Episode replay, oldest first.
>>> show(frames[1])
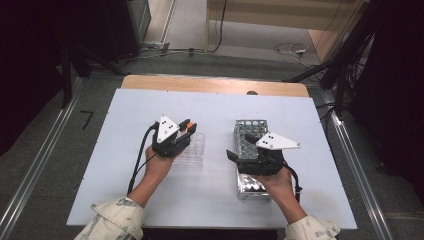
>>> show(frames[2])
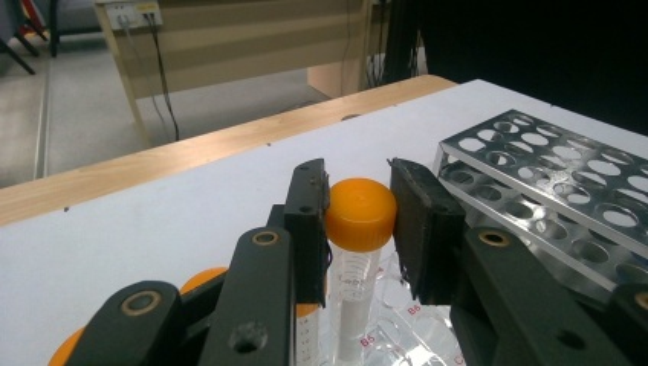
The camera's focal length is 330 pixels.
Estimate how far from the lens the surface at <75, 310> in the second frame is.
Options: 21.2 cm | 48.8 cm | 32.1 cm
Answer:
21.2 cm
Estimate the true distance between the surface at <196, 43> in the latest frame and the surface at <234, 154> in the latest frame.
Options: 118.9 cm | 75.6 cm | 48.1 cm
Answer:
118.9 cm
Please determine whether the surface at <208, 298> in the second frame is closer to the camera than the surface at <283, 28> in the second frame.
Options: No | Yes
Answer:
Yes
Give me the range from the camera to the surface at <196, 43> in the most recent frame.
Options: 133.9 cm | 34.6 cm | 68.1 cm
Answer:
133.9 cm
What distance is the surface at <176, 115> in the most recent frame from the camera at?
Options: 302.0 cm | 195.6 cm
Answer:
195.6 cm
